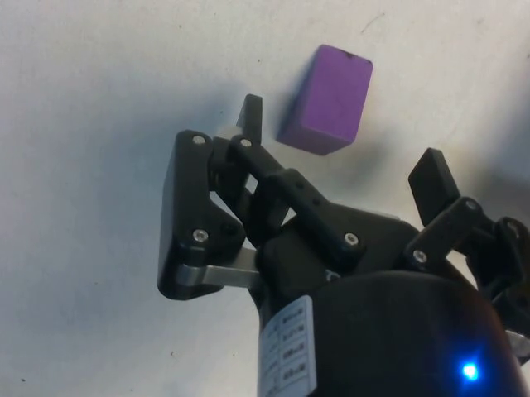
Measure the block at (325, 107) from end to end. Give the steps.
Actual span ~ 5.6 cm
Endpoints: (310, 152), (344, 51)
Span in the image = sqrt((344 - 310)**2 + (152 - 51)**2) = 107 px
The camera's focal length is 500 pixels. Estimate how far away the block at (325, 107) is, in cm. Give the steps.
Distance from the camera = focal length * actual span / span in the image = 500 * 5.6 / 107 = 26.2 cm
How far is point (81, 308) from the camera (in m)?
0.364
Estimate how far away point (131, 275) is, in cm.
34.4
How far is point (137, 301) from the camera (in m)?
0.360
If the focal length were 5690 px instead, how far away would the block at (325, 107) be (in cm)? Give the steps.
Distance from the camera = focal length * actual span / span in the image = 5690 * 5.6 / 107 = 297.8 cm
